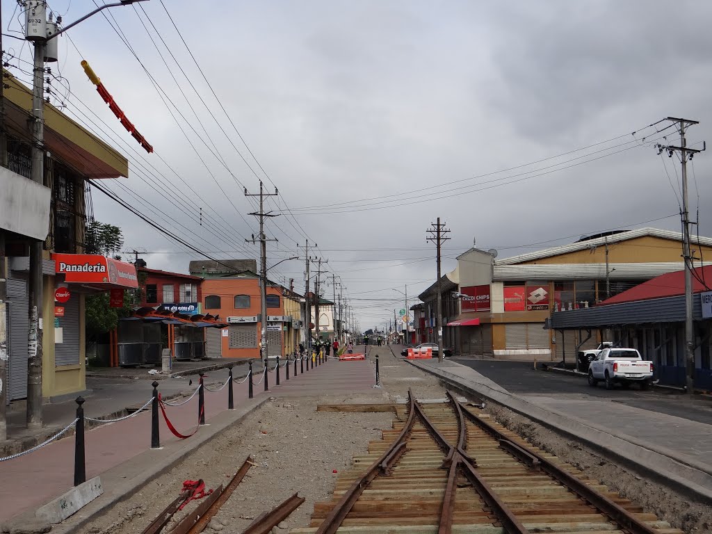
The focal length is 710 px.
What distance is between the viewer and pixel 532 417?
1664 centimetres

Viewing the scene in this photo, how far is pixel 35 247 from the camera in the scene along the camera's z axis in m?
13.9

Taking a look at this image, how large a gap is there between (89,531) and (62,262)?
43.0 ft

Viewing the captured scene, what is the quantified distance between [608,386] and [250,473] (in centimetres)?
2179

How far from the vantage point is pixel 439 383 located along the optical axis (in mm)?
32625

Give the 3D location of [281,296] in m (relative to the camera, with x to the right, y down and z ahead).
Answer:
(-7.89, 3.15, 75.94)

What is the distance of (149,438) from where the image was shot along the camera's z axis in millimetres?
13195

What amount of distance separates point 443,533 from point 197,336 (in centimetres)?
4940

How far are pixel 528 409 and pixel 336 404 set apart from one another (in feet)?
19.6

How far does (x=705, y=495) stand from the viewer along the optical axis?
794 centimetres

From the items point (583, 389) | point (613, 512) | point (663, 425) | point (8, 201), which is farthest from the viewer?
point (583, 389)

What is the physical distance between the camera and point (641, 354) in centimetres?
3825

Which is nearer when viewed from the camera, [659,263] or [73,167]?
[73,167]

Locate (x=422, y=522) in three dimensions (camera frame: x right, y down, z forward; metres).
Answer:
(0.69, 2.67, 7.45)

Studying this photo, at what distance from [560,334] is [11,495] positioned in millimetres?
62467

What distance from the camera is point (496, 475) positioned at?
33.2 ft

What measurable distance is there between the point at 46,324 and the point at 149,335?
71.0 feet

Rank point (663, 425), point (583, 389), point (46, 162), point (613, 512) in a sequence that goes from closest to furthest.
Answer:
1. point (613, 512)
2. point (663, 425)
3. point (46, 162)
4. point (583, 389)

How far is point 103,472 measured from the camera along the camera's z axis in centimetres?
976

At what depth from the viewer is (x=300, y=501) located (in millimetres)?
9109

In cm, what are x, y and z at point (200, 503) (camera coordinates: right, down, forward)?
(-194, 295, 890)

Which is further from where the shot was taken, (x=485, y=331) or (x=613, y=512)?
(x=485, y=331)
